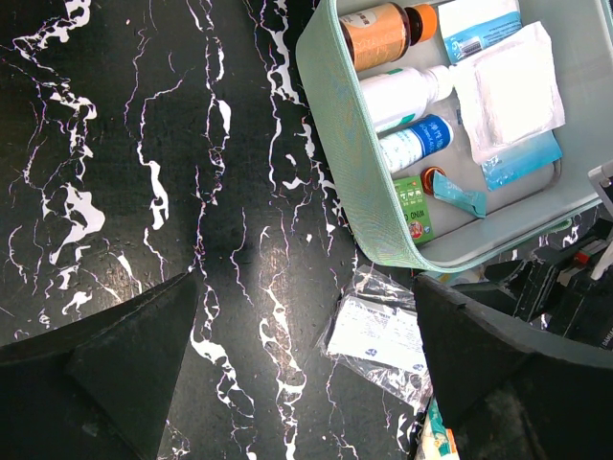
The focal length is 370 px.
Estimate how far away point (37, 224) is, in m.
0.263
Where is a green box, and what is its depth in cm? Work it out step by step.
Pixel: (409, 191)
Edges: (406, 178), (425, 241)
Apparent size = √((425 - 406)² + (241 - 178)²) = 66 px
True size ≈ 5.7 cm
Depth = focal length · true size / apparent size = 370 · 5.7 / 66 = 32.0 cm
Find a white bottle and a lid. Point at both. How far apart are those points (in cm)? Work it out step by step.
White bottle: pixel (398, 95), depth ≈ 29.2 cm
Lid: pixel (439, 72), depth ≈ 30.9 cm
Gap across the image ≈ 4.6 cm
Depth gap = 30.9 - 29.2 = 1.7 cm
Total distance = √(gap across the image² + depth gap²) = √(4.6² + 1.7²) = 4.9 cm
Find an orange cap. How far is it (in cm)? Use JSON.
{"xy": [428, 14], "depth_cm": 30.6}
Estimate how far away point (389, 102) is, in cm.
29.0
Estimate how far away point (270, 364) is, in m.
0.312
